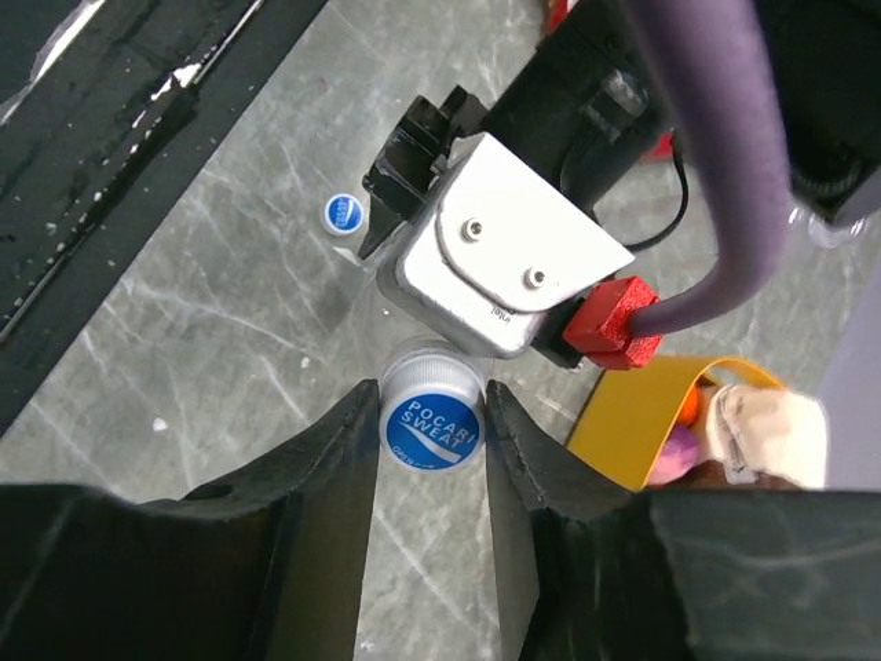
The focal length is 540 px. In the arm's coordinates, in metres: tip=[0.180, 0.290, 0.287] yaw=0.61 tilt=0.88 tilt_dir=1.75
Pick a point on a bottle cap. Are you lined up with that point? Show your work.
Bottle cap: pixel (432, 426)
Spot straight below the gripper: (431, 394)
Gap right in the image ≈ -0.003 m
Gap up in the image ≈ -0.006 m
Image right, in the arm's axes = (cos(yaw), sin(yaw)) = (cos(0.61), sin(0.61)) = (0.820, 0.573)
Image up, in the arm's axes = (-sin(yaw), cos(yaw)) = (-0.573, 0.820)
Move = gap right × image right + gap up × image up = -0.003 × (0.820, 0.573) + (-0.006) × (-0.573, 0.820) = (0.001, -0.007) m
Target = tip + move = (0.180, 0.290) + (0.001, -0.007) = (0.181, 0.283) m
Distance to move = √(0.001² + (-0.007)²) = 0.007 m
Lined up (within 0.02 m)? 0.007 < 0.02, so yes
